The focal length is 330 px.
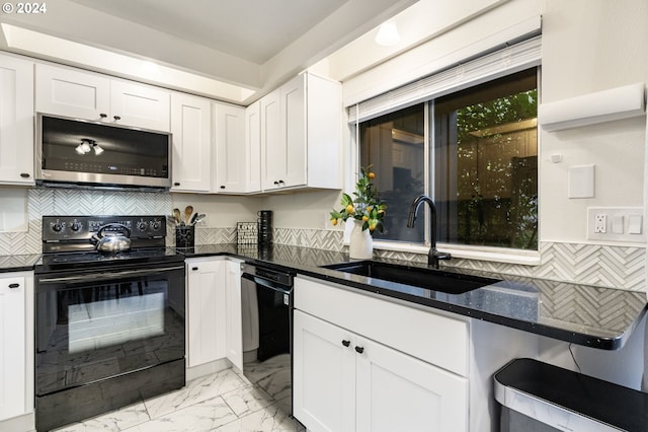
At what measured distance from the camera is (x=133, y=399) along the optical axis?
2090 millimetres

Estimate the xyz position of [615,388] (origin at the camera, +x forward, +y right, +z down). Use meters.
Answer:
(1.06, 0.94, 0.56)

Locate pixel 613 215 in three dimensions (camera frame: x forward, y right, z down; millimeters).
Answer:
(1260, 1116, -2)

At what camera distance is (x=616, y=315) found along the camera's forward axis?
3.06 ft

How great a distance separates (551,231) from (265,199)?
2.51 m

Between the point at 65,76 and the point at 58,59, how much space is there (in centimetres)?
10

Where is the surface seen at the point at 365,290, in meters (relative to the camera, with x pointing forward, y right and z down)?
(1.31, 0.17, 0.30)

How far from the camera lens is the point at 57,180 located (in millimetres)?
2098

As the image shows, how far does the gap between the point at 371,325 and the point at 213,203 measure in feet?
7.35

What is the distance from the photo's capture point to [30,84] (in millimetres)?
2051

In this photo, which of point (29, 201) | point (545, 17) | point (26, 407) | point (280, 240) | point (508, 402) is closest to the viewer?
point (508, 402)

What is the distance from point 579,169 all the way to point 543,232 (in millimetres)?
297

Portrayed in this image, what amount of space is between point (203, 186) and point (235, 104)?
0.80 metres

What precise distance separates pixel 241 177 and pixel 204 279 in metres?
1.00

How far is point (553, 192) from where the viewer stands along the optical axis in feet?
4.66

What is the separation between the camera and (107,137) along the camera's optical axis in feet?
7.54

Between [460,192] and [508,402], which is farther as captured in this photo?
[460,192]

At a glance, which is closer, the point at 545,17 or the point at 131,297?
the point at 545,17

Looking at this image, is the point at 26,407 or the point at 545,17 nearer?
the point at 545,17

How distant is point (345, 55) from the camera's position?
2.40 meters

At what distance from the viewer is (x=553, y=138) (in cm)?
142

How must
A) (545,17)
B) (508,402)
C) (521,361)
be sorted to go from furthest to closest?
(545,17) → (521,361) → (508,402)

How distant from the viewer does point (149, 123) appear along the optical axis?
2498mm
